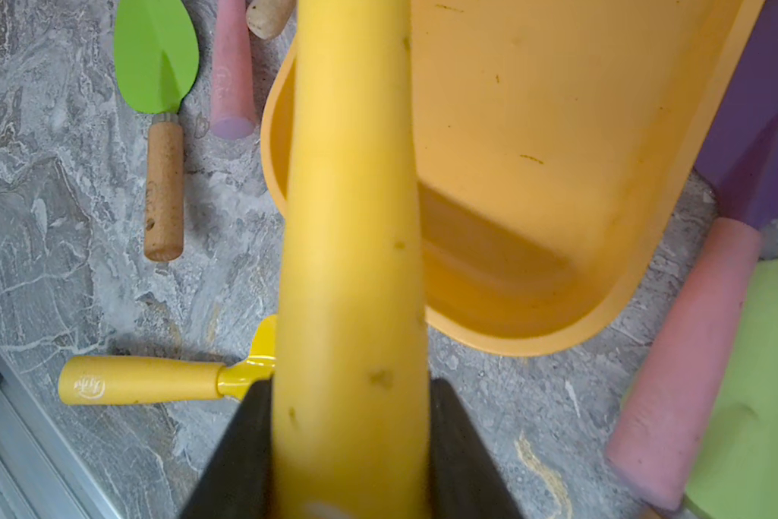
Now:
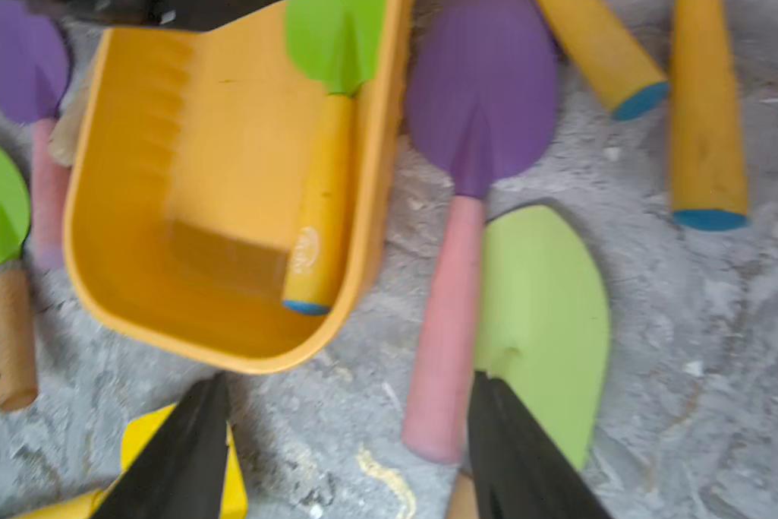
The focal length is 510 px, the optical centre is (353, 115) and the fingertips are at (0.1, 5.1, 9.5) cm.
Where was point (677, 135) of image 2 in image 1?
out of view
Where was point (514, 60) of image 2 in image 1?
out of view
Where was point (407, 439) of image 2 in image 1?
[613, 458]
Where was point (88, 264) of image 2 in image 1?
[278, 155]
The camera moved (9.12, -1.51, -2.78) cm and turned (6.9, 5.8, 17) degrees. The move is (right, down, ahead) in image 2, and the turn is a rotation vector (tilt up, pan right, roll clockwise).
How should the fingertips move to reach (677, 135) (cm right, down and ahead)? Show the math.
Same point in image 1: out of view, so can't triangulate
Depth by eye ≈ 21.1 cm
Right of the camera = (x - centre x) × depth / focal length = (677 - 353) × 21.1 / 510 = 13.4 cm
Down from the camera = (y - centre y) × depth / focal length = (135 - 115) × 21.1 / 510 = 0.8 cm
From the fingertips = (right, down, depth) - fingertips = (13.4, 0.8, 21.1) - (0.1, 5.1, 9.5) = (13.3, -4.3, 11.6) cm
Between the fingers? no
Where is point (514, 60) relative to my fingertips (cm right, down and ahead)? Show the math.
Same point in image 1: out of view, so can't triangulate
Depth by eye ≈ 25.2 cm
Right of the camera = (x - centre x) × depth / focal length = (514 - 353) × 25.2 / 510 = 8.0 cm
Down from the camera = (y - centre y) × depth / focal length = (60 - 115) × 25.2 / 510 = -2.7 cm
From the fingertips = (right, down, depth) - fingertips = (8.0, -2.7, 25.2) - (0.1, 5.1, 9.5) = (7.9, -7.8, 15.7) cm
Between the fingers? no
